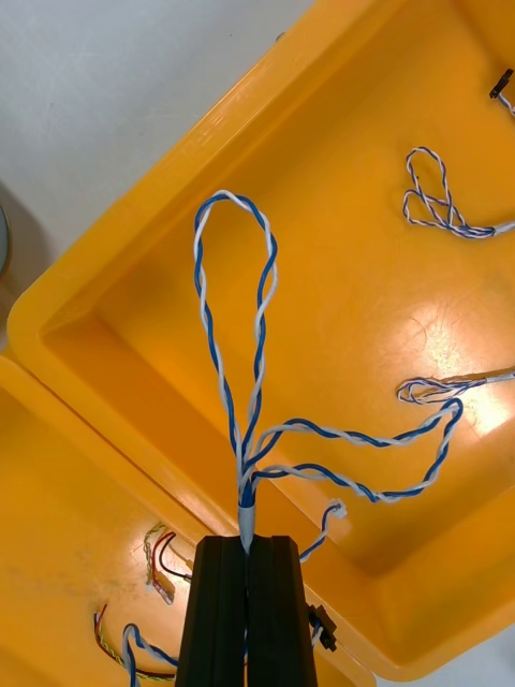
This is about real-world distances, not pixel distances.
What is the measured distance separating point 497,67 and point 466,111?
25mm

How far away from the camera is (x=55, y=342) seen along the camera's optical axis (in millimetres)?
213

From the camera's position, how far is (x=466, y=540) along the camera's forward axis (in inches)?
12.08

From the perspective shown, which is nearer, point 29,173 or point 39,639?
point 29,173

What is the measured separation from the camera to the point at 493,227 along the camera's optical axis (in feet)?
0.831

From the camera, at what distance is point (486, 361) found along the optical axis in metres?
0.281

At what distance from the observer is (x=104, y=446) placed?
0.726 ft

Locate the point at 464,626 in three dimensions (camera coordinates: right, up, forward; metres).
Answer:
(0.137, -0.180, 0.267)

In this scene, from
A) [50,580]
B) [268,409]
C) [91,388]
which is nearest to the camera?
[91,388]

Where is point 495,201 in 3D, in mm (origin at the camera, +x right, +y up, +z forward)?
(147, 85, 250)

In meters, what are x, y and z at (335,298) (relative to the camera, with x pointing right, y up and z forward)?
(0.055, 0.028, 0.267)

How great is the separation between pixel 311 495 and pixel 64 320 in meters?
0.208

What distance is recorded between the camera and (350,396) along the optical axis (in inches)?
11.29

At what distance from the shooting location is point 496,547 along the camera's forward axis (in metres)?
0.287

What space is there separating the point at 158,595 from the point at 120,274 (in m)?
0.252

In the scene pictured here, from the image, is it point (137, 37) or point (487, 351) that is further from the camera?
point (487, 351)

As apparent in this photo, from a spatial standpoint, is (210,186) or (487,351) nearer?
(210,186)

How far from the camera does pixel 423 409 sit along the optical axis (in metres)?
0.291

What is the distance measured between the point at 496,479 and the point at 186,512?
23.1 centimetres

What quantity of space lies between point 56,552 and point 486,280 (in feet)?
1.179

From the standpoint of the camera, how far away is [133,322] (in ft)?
0.879

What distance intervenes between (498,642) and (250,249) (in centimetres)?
40.0

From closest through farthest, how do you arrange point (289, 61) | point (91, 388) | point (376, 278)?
point (289, 61), point (91, 388), point (376, 278)
